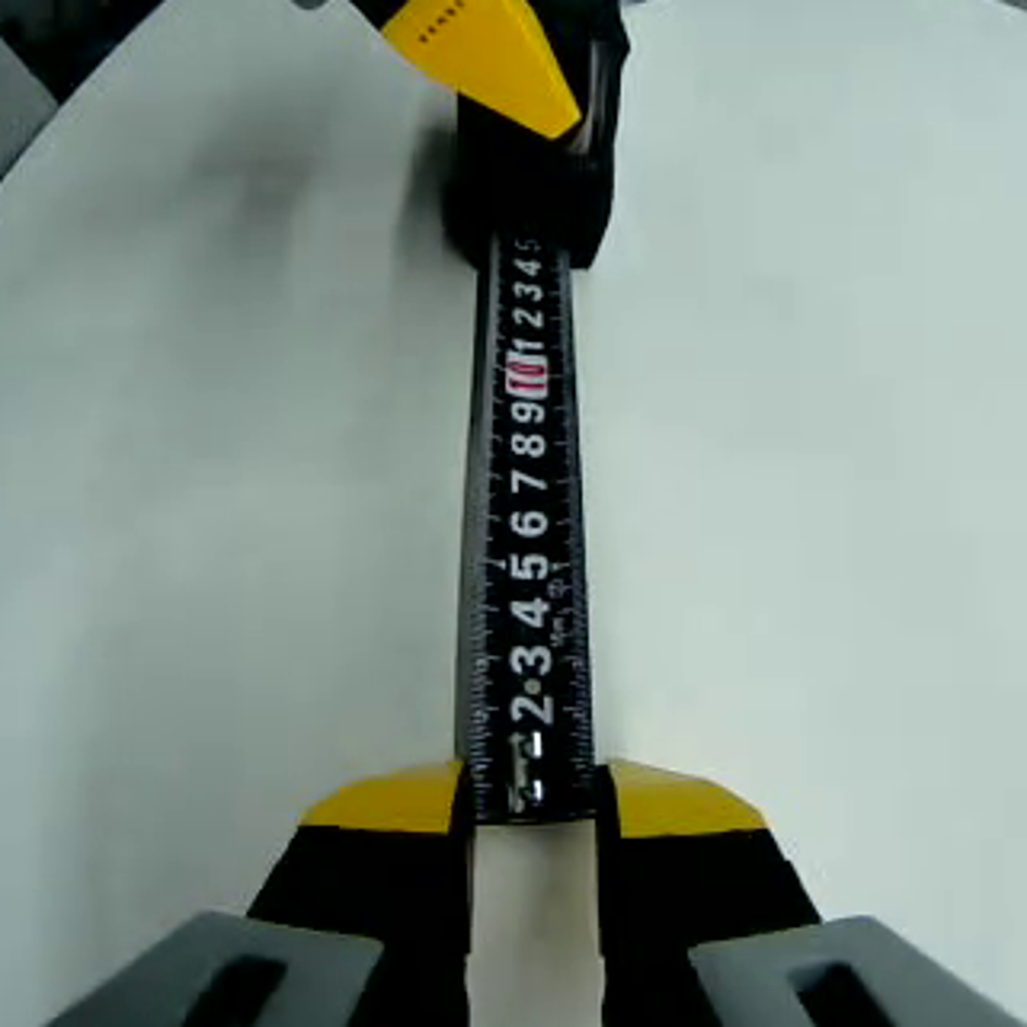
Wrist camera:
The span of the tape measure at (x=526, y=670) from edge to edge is 2.3 centimeters.
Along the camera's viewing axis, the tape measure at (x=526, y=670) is 12.0 centimeters out.
